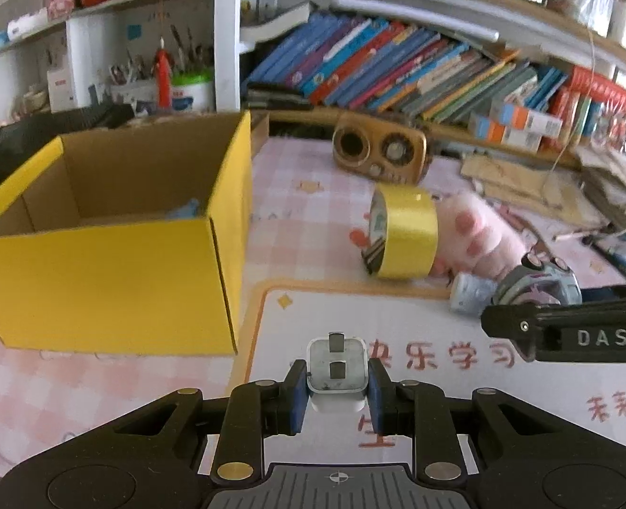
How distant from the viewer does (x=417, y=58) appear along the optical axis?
563 mm

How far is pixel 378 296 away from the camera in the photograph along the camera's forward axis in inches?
11.96

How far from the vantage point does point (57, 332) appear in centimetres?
21.9

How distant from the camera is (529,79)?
0.542m

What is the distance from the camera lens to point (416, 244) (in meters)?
0.272

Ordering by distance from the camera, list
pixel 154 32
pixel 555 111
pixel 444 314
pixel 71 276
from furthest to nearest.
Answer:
1. pixel 154 32
2. pixel 555 111
3. pixel 444 314
4. pixel 71 276

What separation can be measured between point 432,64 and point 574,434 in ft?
2.177

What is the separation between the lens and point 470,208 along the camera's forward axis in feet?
0.923

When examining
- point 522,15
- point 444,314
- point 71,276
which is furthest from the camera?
point 522,15

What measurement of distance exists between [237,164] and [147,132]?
14.2 cm

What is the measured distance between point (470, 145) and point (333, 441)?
1.906 feet

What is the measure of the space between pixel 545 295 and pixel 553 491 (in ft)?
0.528

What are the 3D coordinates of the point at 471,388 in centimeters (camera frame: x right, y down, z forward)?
(11.6, 9.8, 23.0)

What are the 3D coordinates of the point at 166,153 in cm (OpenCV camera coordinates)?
(-16.0, -11.1, 35.3)

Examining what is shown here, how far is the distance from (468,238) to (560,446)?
0.830 ft

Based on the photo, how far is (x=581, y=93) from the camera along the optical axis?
546 mm

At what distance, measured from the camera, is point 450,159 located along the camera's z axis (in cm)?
57.9

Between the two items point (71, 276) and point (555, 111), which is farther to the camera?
point (555, 111)

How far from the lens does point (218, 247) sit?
0.190 meters

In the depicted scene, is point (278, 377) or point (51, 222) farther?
point (51, 222)

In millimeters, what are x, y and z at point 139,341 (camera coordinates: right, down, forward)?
(-127, 60, 231)

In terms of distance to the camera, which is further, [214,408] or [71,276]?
[71,276]

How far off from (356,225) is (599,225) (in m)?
0.422
